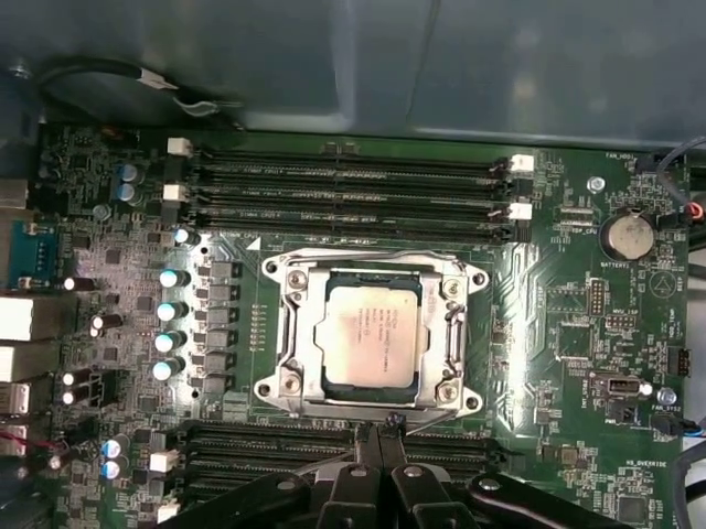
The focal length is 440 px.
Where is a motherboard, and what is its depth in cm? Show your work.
Location: (280, 289)
Edge pixels: (76, 327), (684, 327)
Apparent size = 684 - 76 = 608 px
Real size ≈ 28.3 cm
Distance from the camera = focal length · real size / apparent size = 440 · 28.3 / 608 = 20.5 cm
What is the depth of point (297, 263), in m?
0.20
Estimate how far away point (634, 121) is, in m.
0.18
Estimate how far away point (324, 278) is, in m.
0.20
